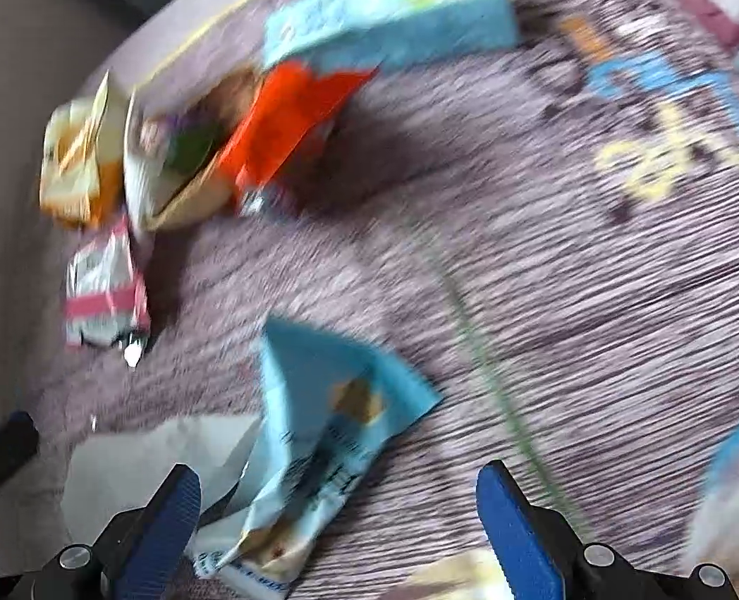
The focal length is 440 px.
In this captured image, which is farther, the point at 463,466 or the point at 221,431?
the point at 221,431

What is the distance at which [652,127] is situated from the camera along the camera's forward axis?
149 millimetres

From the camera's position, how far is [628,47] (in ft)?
0.525

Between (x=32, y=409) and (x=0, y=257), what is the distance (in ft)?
0.782

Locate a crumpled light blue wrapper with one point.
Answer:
(326, 446)

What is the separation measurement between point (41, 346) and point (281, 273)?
10.66 inches

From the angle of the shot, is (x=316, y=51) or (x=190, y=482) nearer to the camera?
(x=190, y=482)

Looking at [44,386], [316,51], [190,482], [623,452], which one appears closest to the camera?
[190,482]

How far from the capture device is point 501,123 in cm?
17.8

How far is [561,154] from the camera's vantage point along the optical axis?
16.4 cm

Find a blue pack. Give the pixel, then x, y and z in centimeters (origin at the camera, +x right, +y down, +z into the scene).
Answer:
(396, 16), at (1.5, -13.1, 16.9)

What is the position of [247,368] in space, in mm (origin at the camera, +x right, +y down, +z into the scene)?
(-57, 32, 198)

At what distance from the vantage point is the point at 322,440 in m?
0.139

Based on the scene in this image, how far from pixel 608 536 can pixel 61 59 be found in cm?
88.4

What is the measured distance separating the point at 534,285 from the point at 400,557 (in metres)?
0.116

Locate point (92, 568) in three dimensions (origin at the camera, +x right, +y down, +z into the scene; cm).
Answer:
(-5.1, 4.8, 5.7)

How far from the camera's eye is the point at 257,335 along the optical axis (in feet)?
0.654

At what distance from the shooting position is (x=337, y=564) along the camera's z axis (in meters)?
0.156

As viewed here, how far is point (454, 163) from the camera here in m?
0.182
